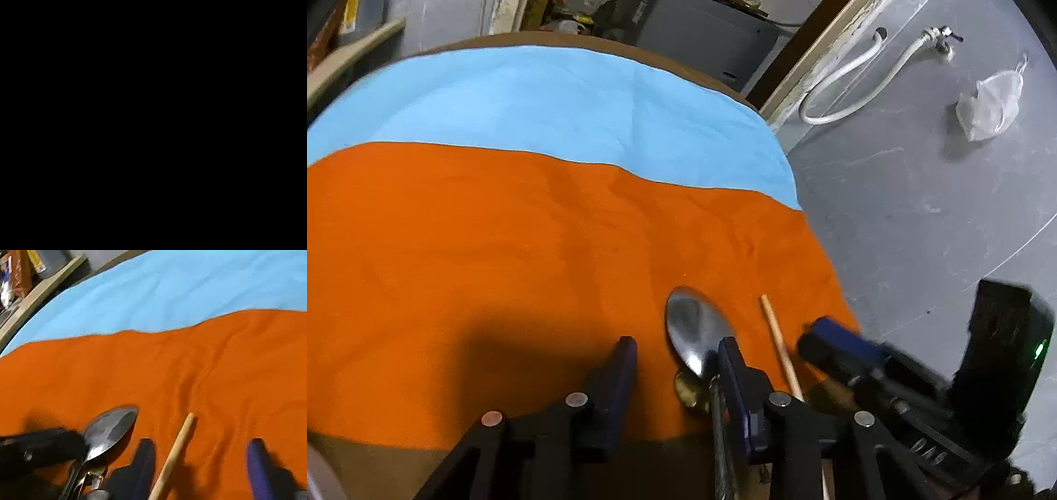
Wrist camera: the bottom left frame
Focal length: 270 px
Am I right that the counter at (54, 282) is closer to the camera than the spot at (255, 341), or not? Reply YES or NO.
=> NO
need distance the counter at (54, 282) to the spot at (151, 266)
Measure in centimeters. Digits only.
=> 44.8
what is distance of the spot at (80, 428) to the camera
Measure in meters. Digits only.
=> 0.192
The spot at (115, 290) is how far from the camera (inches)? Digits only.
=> 12.2
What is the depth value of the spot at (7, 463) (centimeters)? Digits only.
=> 12.4
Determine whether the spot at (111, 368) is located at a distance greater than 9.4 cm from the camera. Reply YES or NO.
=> YES
